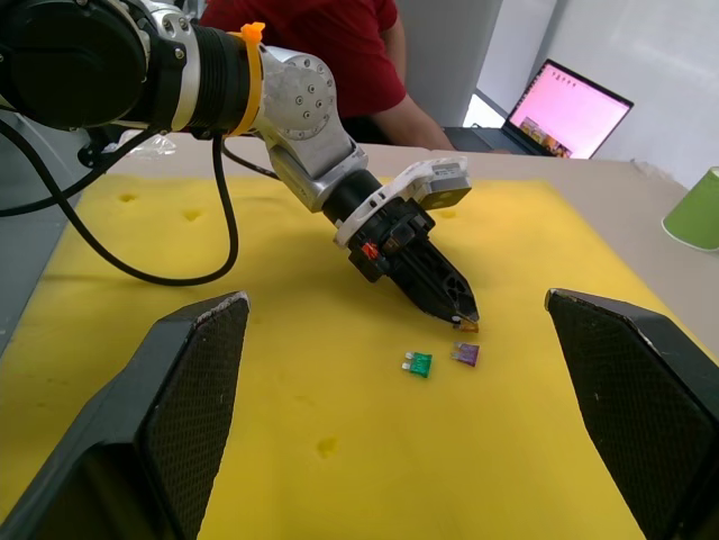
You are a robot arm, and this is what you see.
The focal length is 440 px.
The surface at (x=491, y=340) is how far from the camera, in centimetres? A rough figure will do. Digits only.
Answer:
32
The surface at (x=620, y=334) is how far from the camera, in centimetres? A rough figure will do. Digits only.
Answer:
8
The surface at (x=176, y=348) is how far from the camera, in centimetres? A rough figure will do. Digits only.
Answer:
7
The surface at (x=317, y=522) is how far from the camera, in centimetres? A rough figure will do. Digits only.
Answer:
21
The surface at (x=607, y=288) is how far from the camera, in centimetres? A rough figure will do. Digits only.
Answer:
39
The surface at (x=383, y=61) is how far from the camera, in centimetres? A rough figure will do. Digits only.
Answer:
83
